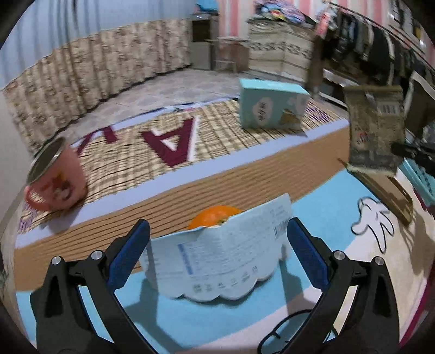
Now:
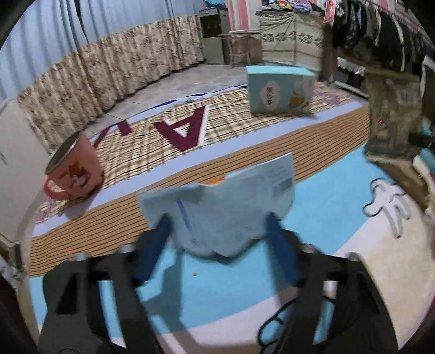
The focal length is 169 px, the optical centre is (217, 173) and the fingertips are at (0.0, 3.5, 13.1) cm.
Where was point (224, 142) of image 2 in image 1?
[215, 159]
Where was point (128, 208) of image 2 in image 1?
[115, 227]
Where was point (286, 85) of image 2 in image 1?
[280, 101]
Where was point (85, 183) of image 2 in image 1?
[69, 197]
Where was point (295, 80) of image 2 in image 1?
[289, 97]
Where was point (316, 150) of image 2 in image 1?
[307, 170]
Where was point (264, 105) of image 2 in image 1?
[255, 120]
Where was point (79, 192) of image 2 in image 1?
[62, 205]
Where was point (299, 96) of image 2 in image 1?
[291, 113]
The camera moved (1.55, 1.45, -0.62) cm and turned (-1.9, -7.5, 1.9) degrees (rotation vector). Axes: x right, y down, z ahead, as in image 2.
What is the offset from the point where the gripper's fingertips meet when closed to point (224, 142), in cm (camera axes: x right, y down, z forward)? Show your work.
In image 1: (215, 159)
Lens distortion: small
Without the rotation = (215, 159) rotated by (1.9, 7.5, -1.9) degrees = (237, 153)
Shift in x = 237 − 224 = 13 px
Pixels from centre = 237 − 217 = 20 px
Depth = (focal length × move right − pixels from centre × move ahead) / shift = (169 × 1.55 − 20 × (-0.62)) / 13 = (261.95 − (-12.4)) / 13 = 274.35 / 13 = 21.1 cm
Right of the camera = (x − centre x) × depth / focal length = (224 − 217) × 21.1 / 169 = 0.9 cm
Down from the camera = (y − centre y) × depth / focal length = (142 − 173) × 21.1 / 169 = -3.9 cm
From the fingertips = (right, down, depth) − fingertips = (0.9, -3.9, 21.1) − (0.0, 3.5, 13.1) = (0.9, -7.4, 8.0) cm
Between the fingers? no
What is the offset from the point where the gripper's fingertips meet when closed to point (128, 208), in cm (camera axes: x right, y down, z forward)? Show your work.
In image 1: (115, 227)
Lens distortion: too large to triangulate
Estimated depth ≈ 16.1 cm
Right of the camera ≈ -9.6 cm
Down from the camera ≈ 3.8 cm
From the fingertips = (right, down, depth) − fingertips = (-9.6, 3.8, 16.1) − (0.0, 3.5, 13.1) = (-9.6, 0.3, 3.0) cm
Between the fingers? no
